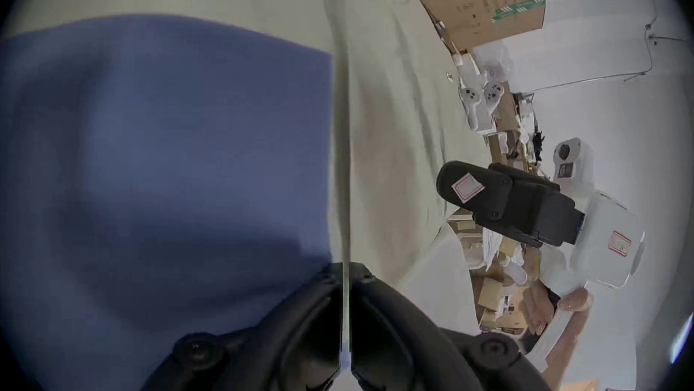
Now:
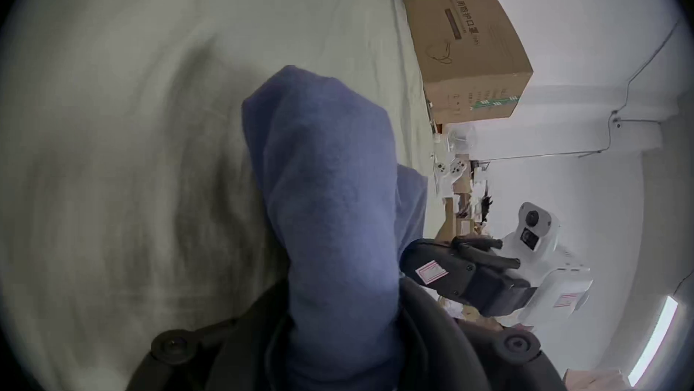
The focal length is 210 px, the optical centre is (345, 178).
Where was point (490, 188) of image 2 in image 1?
[539, 122]
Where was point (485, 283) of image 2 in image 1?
moved
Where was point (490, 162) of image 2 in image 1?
[534, 93]
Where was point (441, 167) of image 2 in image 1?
[470, 93]
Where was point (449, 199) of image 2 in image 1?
[493, 137]
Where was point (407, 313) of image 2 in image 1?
on the gripper
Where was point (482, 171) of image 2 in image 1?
[528, 104]
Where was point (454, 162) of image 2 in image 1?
[488, 87]
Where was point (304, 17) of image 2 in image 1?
out of view
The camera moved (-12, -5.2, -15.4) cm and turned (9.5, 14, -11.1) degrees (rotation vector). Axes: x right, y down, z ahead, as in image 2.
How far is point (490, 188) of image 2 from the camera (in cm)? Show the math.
Match in image 1: (539, 122)
Lens distortion: too large to triangulate
Estimated depth ≈ 258.7 cm
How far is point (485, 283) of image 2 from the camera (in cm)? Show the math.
Match in image 1: it moved, so can't triangulate
Estimated depth ≈ 12.3 cm
